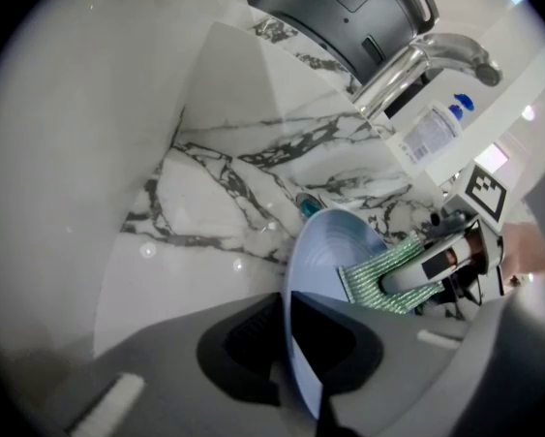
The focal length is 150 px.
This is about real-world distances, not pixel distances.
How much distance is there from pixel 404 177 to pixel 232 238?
30.0 centimetres

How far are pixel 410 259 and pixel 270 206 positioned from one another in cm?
18.4

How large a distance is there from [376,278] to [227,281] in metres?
0.161

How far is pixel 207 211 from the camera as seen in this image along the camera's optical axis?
0.396 feet

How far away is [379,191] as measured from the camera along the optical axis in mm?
237

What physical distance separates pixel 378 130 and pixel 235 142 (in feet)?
0.832

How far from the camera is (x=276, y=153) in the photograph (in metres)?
0.177

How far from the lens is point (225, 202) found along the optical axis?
0.444 feet

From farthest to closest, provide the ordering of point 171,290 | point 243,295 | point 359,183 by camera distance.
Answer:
1. point 359,183
2. point 243,295
3. point 171,290

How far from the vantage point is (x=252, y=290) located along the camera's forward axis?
0.105 m

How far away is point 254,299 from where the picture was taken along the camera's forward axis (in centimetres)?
9.0

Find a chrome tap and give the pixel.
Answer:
(433,58)

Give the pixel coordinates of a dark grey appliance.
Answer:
(346, 11)

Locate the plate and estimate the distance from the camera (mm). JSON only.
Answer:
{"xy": [321, 259], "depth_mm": 147}

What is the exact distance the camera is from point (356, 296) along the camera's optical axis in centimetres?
14.0

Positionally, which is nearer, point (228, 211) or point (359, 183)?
point (228, 211)

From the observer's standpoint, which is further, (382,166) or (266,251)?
(382,166)

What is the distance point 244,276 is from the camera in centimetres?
10.7

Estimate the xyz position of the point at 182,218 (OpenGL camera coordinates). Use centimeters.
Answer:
(-7.1, 0.0, -10.6)

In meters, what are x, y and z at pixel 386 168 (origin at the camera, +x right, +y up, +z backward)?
(0.183, 0.083, -0.191)
